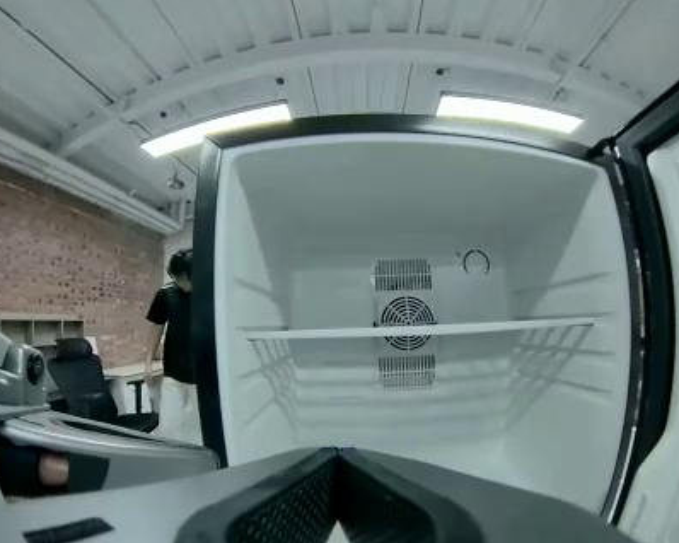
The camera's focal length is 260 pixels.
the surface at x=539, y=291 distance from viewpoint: 30.4 centimetres.
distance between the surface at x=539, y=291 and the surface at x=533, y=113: 209.5 centimetres.
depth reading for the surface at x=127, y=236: 285.8 centimetres.
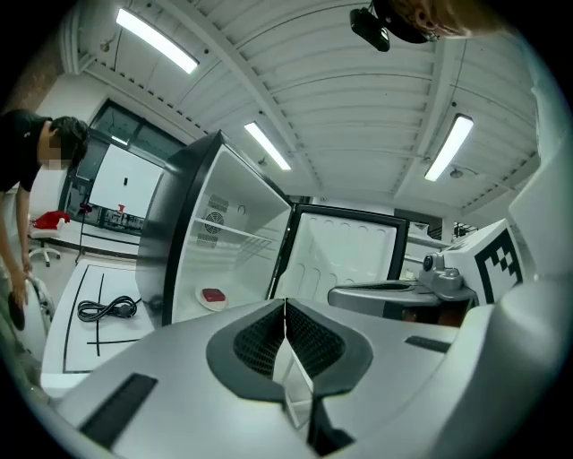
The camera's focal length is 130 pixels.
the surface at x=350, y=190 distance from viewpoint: 330.4 centimetres.
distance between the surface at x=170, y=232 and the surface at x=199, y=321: 22.9 centimetres.
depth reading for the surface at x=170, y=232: 21.2 centimetres.
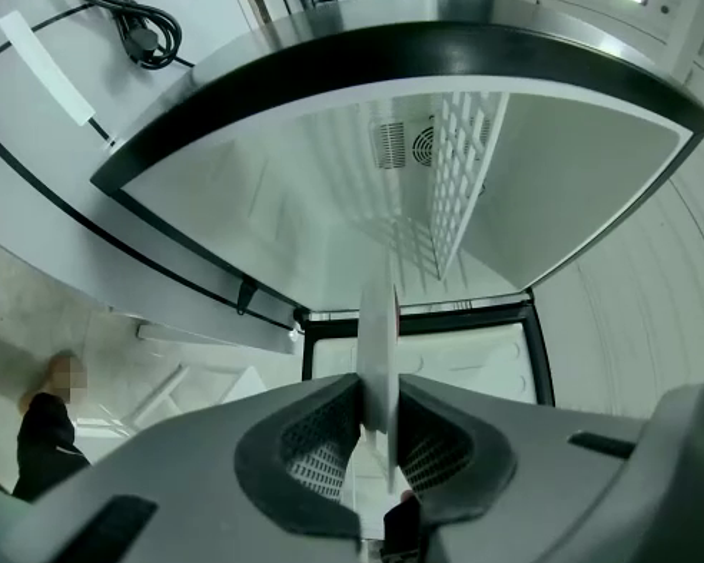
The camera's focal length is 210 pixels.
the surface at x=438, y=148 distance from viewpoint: 25.7 centimetres.
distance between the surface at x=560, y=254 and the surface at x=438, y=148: 23.1 centimetres.
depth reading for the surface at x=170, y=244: 19.8 centimetres.
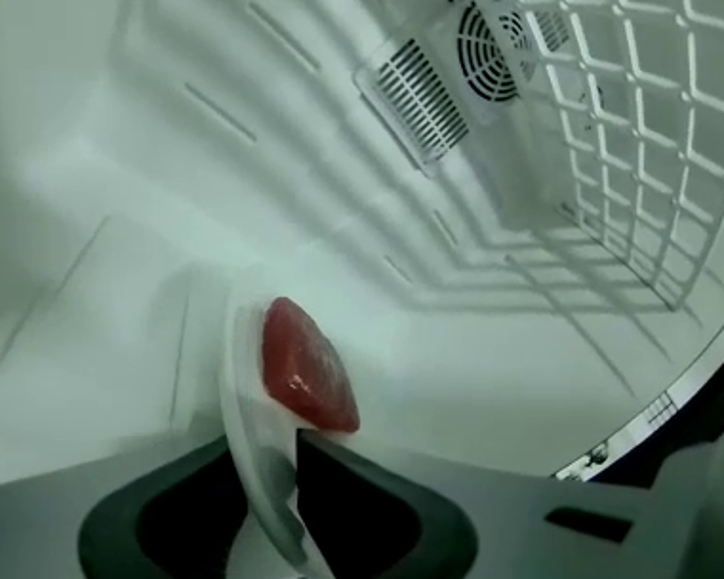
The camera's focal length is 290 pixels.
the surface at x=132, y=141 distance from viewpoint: 12.4 centimetres.
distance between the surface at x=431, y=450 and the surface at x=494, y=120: 28.8 centimetres.
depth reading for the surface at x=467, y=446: 24.9 centimetres.
